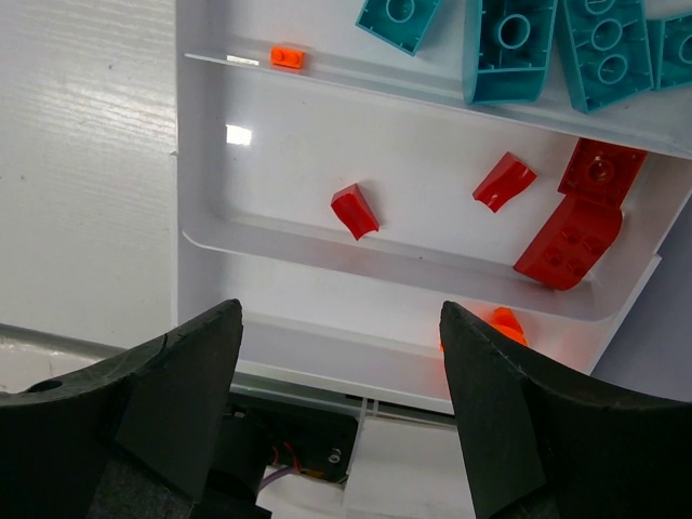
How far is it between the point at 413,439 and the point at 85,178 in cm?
31.7

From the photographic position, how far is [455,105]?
0.704 feet

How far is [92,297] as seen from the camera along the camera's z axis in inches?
12.79

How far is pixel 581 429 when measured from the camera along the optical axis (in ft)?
0.183

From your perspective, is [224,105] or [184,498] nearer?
[184,498]

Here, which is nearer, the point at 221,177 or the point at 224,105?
the point at 224,105

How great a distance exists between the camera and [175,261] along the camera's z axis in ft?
0.819

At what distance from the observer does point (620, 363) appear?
31.9 cm

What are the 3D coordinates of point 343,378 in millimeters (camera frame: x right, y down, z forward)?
(-8, 83, 289)

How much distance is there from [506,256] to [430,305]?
61 millimetres

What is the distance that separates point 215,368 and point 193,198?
155 mm

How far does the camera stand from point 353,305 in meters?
0.304

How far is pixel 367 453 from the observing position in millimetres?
368

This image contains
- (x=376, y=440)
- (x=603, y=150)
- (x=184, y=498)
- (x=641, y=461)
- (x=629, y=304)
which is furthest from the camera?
(x=376, y=440)

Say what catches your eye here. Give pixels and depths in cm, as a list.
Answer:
- tray (195, 162): 24.1 cm

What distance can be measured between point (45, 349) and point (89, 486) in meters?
0.358

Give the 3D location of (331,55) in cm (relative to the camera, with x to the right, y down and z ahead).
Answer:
(-1.2, -10.7, 22.5)

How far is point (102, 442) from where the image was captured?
0.069 meters
